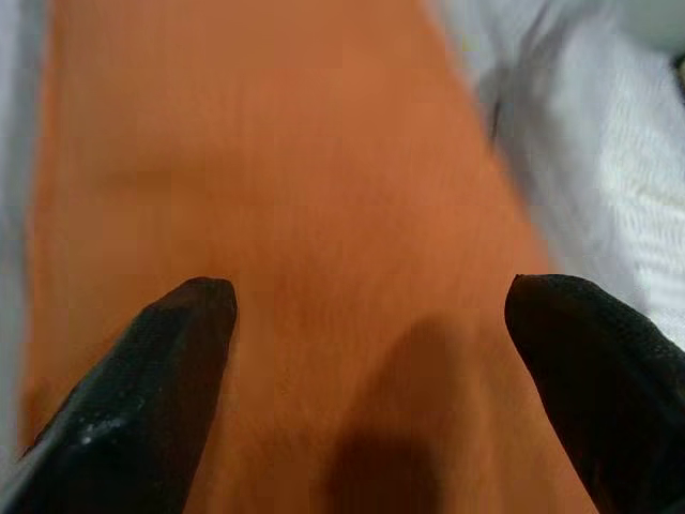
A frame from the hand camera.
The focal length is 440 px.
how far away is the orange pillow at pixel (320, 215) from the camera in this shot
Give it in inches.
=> Around 5 in.
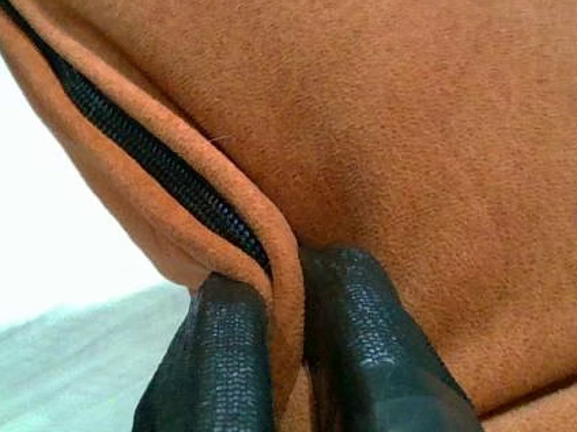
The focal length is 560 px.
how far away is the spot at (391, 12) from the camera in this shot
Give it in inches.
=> Around 4 in.
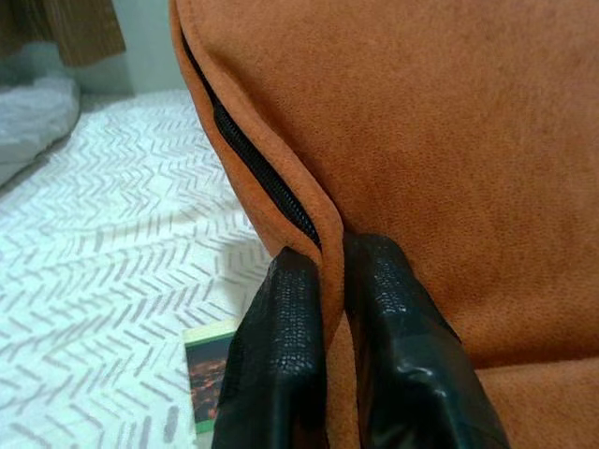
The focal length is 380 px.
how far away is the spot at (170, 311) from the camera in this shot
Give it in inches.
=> Around 16 in.
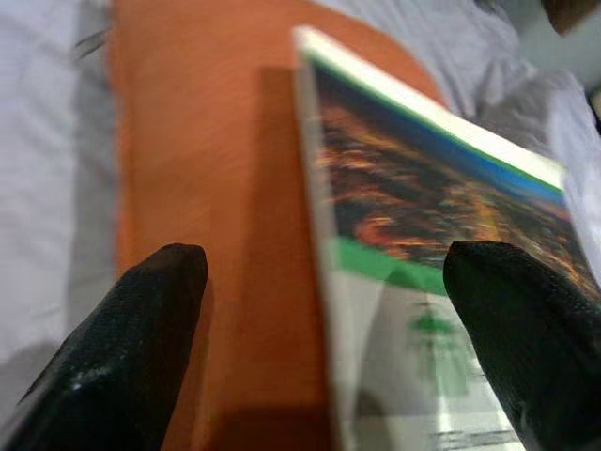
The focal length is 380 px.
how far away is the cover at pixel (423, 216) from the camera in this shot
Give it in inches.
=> Around 6 in.
